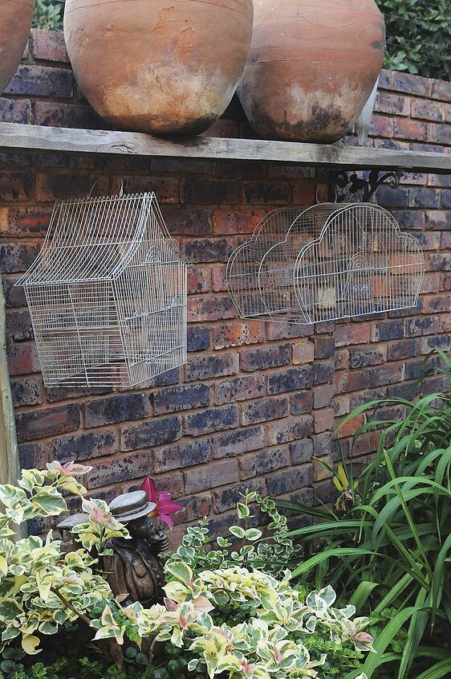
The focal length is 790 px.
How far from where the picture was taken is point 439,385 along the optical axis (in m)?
3.31

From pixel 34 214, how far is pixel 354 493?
4.29ft

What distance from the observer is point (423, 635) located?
209 cm

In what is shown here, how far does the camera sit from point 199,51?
5.89 feet

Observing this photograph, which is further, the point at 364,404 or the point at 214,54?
the point at 364,404

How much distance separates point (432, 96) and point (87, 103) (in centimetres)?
160

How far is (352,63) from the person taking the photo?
2140mm

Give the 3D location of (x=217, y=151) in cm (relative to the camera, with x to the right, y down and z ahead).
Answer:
(-2, -46, 194)

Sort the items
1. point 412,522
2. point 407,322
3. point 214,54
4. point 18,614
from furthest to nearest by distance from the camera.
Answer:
point 407,322, point 412,522, point 214,54, point 18,614

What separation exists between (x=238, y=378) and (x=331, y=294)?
1.53ft

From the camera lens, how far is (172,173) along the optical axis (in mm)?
2158

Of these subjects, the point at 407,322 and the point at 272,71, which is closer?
the point at 272,71

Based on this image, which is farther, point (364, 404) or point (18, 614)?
point (364, 404)

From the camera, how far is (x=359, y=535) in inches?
89.6

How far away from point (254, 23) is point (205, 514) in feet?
4.54

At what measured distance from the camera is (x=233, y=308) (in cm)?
237

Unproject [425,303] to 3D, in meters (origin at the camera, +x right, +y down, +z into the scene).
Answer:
(0.80, -0.14, 3.18)

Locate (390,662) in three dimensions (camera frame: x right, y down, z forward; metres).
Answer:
(0.43, 0.83, 2.04)

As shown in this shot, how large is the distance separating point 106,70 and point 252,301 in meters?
0.86

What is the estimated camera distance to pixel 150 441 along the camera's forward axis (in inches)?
85.8

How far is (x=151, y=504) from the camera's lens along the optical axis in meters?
1.56

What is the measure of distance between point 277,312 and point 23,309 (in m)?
0.86

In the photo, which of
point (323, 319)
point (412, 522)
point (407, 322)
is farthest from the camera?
point (407, 322)
